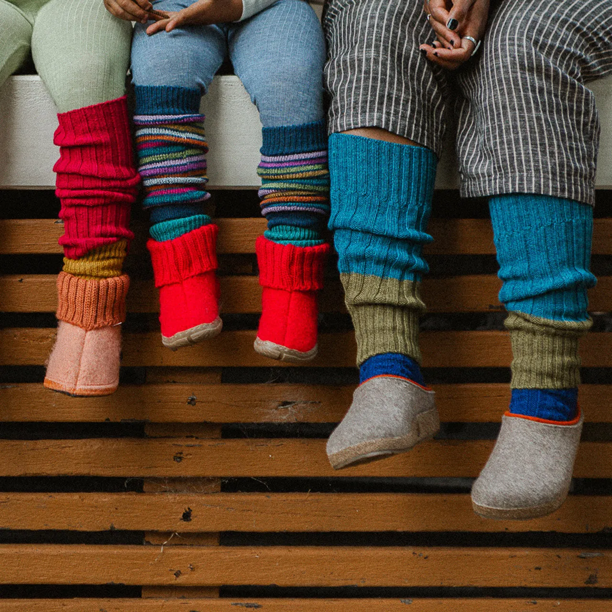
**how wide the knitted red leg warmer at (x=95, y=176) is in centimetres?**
9.4 cm.

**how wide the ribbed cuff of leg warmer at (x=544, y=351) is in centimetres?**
10.5 cm.

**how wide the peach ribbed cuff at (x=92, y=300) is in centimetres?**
7.8 cm.

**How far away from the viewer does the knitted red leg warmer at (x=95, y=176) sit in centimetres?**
97.4 cm.

